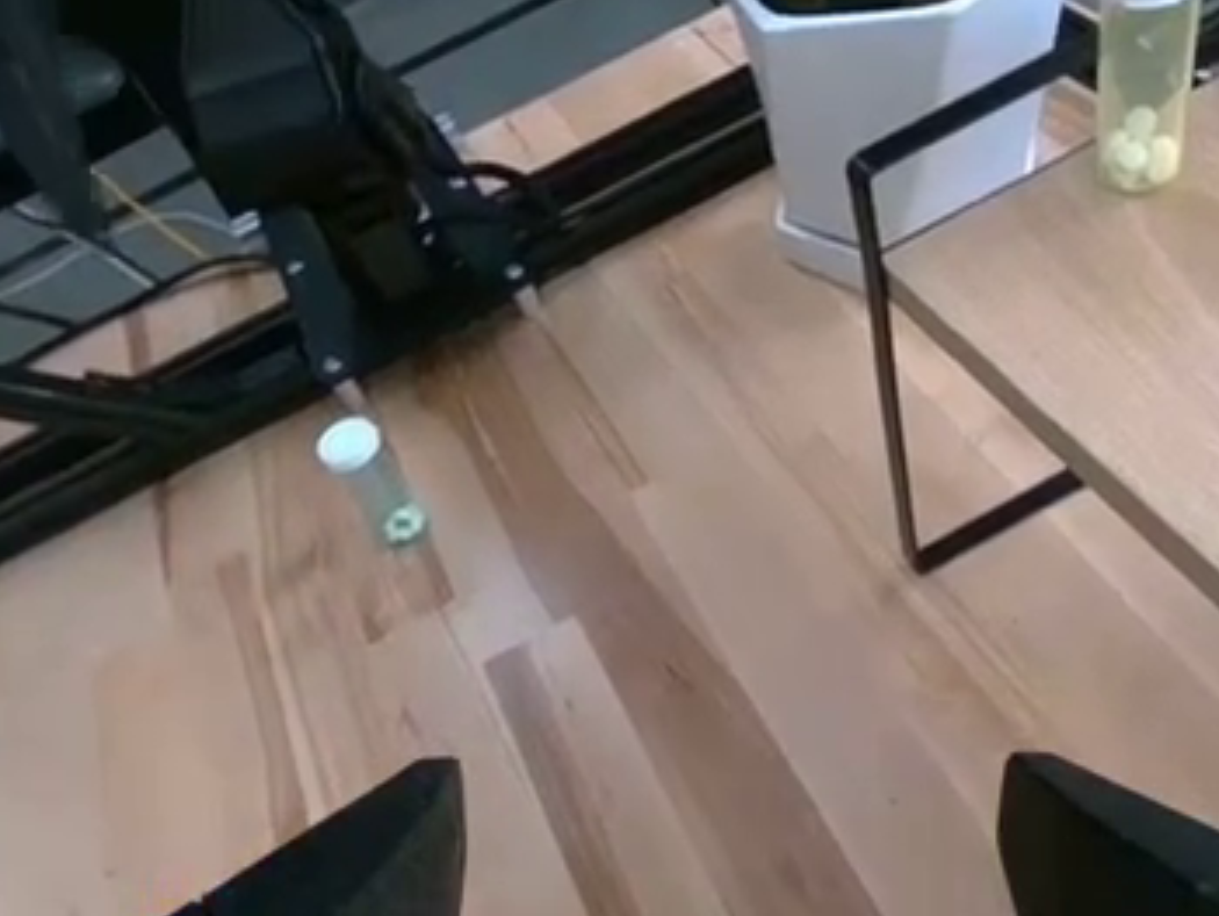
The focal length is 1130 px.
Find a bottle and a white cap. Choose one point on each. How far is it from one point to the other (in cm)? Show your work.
Bottle: at (1144, 47), depth ~ 27.6 cm
White cap: at (353, 437), depth ~ 48.1 cm
Gap in the image plane ~ 25.6 cm
Depth gap = 48.1 - 27.6 = 20.5 cm
Distance = sqrt(gap in the image plane**2 + depth gap**2) = sqrt(25.6**2 + 20.5**2) = 32.8 cm
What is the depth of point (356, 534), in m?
0.535
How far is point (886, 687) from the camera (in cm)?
41.1
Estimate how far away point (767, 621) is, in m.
0.442
